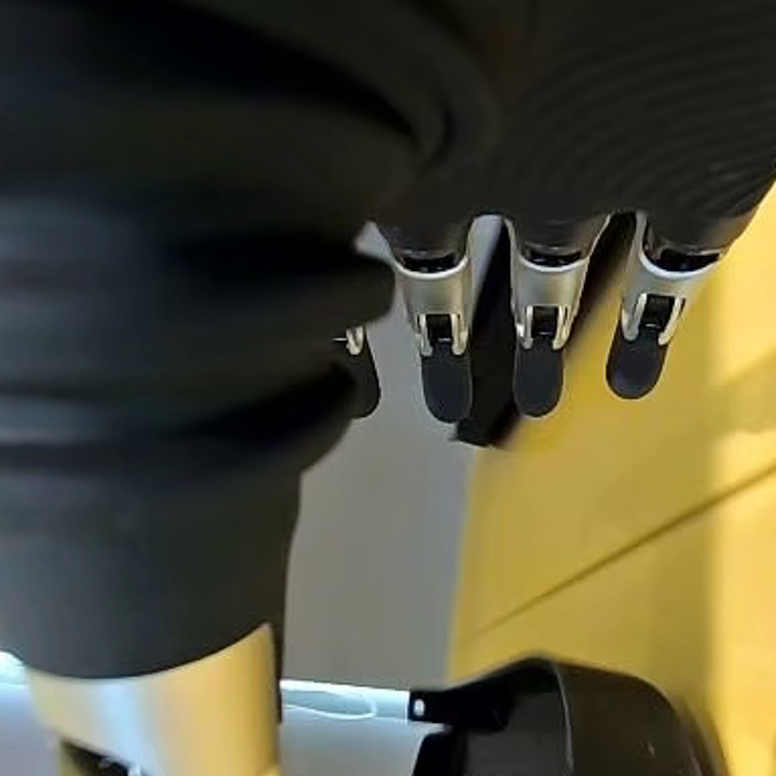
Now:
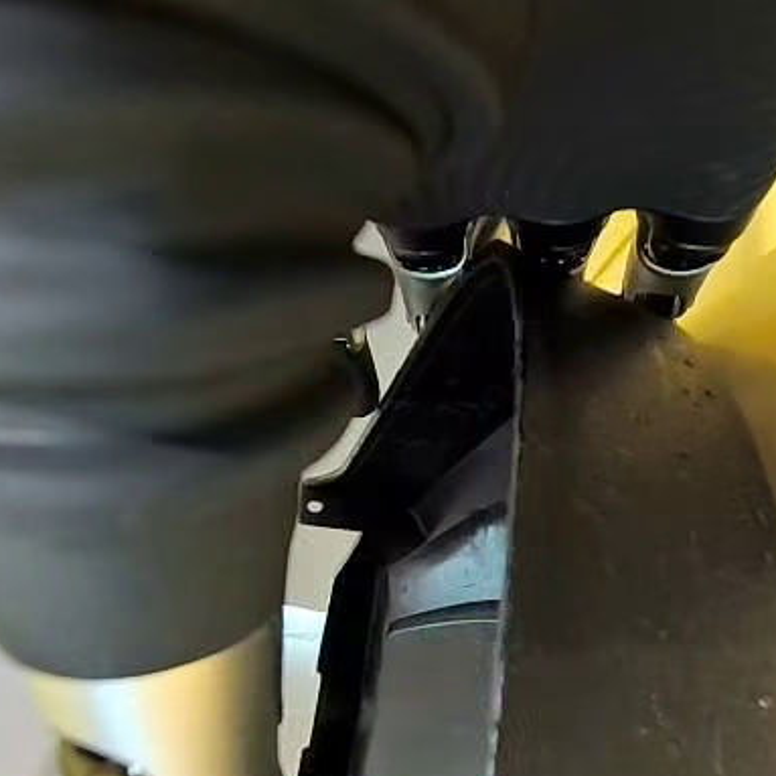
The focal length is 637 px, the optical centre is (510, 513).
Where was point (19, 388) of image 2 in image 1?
on the gripper
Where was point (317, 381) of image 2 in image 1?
on the gripper
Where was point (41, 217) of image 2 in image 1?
on the gripper
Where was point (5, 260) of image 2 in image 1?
on the gripper
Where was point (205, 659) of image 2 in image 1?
on the gripper
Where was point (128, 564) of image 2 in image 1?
on the gripper
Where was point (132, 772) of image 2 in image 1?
on the gripper
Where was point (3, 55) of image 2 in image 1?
on the gripper
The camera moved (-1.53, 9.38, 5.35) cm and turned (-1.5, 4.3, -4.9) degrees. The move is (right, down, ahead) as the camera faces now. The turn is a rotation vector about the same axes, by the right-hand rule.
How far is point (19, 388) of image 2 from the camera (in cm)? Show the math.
In image 1: it moves with the camera, so can't triangulate
Depth ≈ 4.7 cm
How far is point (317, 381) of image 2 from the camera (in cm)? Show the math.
In image 1: it moves with the camera, so can't triangulate
Depth ≈ 6.2 cm
